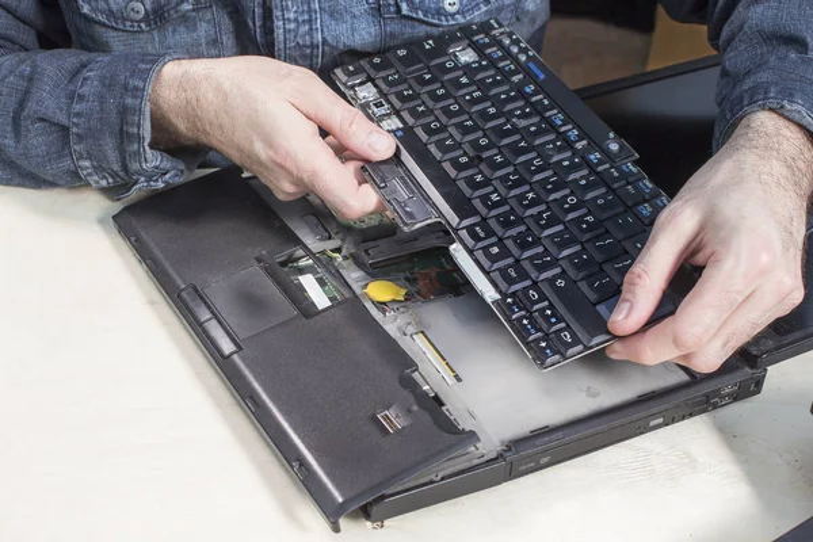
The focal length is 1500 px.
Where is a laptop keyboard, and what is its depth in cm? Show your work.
Position in the image: (510, 182)
Edge pixels: (404, 46), (613, 339)
Span in the image = √((613 - 404)² + (339 - 46)²) = 360 px
True span ≈ 22.8 cm
Distance = focal length · true span / span in the image = 1500 · 22.8 / 360 = 95.0 cm
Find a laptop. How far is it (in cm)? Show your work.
Position in the image: (418, 325)
Edge pixels: (168, 298), (808, 347)
Span in the image = √((808 - 168)² + (347 - 298)²) = 642 px
True span ≈ 38.4 cm
Distance = focal length · true span / span in the image = 1500 · 38.4 / 642 = 89.7 cm
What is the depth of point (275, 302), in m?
0.93
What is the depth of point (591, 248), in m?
0.91
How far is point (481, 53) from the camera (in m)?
1.04
